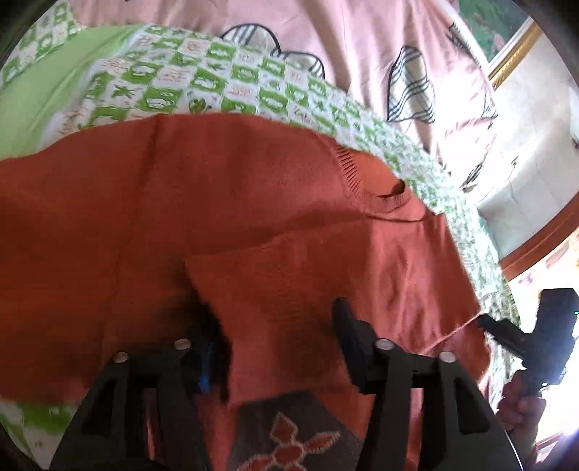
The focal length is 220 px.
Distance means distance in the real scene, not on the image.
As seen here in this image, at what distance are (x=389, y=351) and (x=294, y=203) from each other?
0.13m

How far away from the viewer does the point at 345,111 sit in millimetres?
324

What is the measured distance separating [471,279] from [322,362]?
0.45 m

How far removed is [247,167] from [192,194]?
0.05 metres

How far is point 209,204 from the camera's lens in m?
0.14

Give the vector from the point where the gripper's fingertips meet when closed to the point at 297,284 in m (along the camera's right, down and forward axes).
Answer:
(0.007, -0.010, 0.000)

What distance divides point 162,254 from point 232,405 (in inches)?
3.51

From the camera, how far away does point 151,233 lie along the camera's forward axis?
11.2 cm

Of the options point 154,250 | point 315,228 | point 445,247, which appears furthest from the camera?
point 445,247

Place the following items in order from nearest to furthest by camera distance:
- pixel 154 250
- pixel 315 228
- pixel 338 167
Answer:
pixel 154 250, pixel 315 228, pixel 338 167

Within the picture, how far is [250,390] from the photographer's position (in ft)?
0.31

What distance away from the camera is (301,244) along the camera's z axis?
0.497ft

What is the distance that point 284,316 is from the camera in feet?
0.39

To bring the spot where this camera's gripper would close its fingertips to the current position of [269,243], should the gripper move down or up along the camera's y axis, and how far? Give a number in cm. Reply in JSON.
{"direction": "up", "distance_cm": 3.5}

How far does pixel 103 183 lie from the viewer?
105mm

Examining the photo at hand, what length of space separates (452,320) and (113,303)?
1.229 feet

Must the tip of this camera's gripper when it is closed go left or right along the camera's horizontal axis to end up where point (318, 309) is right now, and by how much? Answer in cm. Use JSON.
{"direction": "right", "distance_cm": 1.9}

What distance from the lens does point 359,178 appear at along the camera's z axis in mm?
229

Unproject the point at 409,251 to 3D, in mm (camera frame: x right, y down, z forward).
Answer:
(158, 11, 251)

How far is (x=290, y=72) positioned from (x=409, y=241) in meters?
0.30

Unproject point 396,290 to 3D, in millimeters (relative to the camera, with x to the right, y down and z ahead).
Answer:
(111, 47, 200)

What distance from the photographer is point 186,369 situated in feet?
0.22

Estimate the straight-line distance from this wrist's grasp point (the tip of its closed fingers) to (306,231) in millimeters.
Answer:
57

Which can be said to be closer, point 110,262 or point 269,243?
point 110,262

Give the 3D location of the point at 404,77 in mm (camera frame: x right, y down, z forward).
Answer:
(251, -347, 321)

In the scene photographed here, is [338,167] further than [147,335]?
Yes

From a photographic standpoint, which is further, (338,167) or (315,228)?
(338,167)
